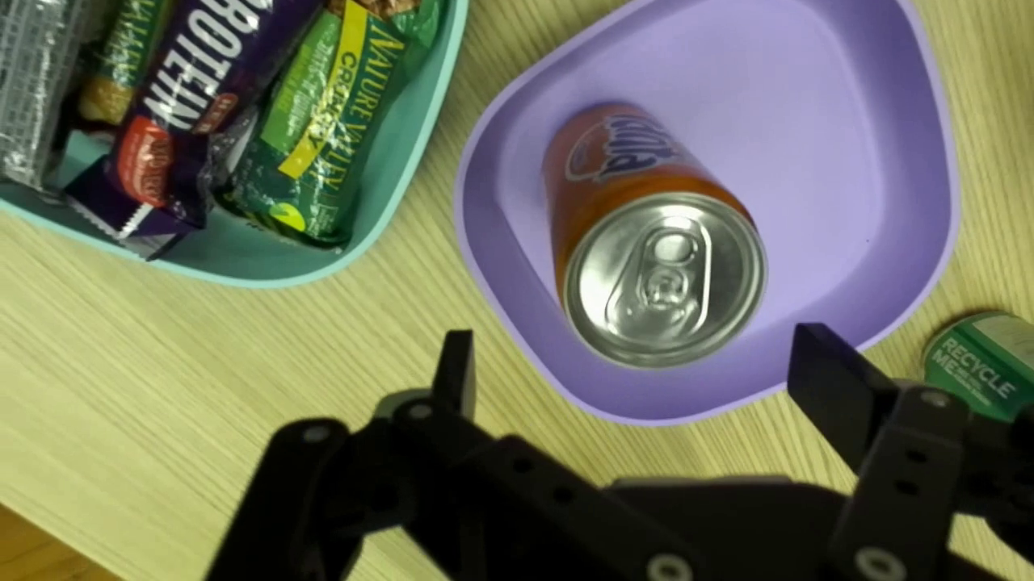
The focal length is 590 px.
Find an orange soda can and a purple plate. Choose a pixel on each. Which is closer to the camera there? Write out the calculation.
Orange soda can: at (658, 251), depth ≈ 13.9 cm
Purple plate: at (792, 83), depth ≈ 23.6 cm
Depths: 13.9 < 23.6
Answer: orange soda can
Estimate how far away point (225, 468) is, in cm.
32.8
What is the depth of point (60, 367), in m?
0.29
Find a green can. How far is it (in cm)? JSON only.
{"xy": [978, 357], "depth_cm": 27.2}
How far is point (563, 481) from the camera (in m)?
0.08
